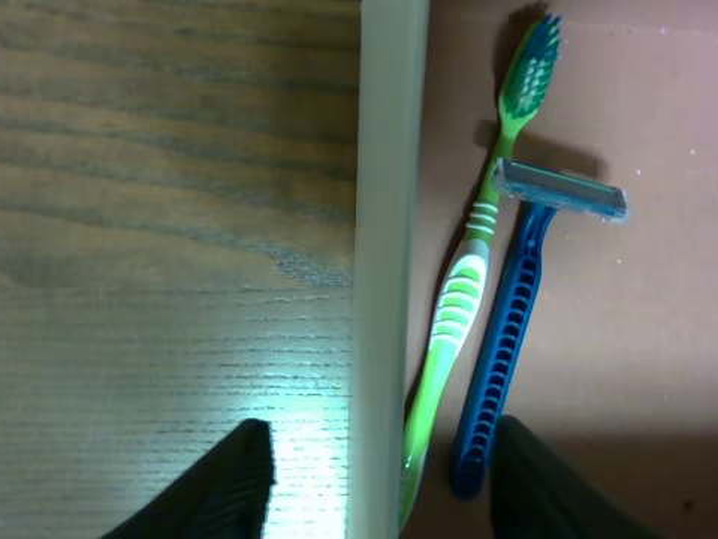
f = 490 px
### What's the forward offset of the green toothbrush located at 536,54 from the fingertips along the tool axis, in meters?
Approximately 0.088 meters.

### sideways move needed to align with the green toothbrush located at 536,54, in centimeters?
5.1 centimeters to the right.

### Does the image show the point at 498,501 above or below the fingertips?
Below.

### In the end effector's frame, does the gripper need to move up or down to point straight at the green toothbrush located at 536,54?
Up.

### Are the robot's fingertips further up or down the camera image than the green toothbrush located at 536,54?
Down.

